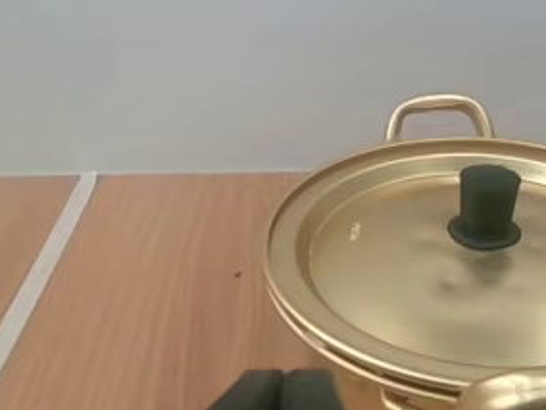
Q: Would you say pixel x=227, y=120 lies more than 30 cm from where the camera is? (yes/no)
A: Yes
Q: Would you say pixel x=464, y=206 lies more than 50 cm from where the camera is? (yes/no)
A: No
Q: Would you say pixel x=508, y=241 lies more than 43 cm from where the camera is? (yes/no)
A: No
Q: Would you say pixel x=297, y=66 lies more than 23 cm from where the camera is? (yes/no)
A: Yes
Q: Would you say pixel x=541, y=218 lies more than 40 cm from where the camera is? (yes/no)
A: No
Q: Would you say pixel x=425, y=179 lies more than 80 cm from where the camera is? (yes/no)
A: No
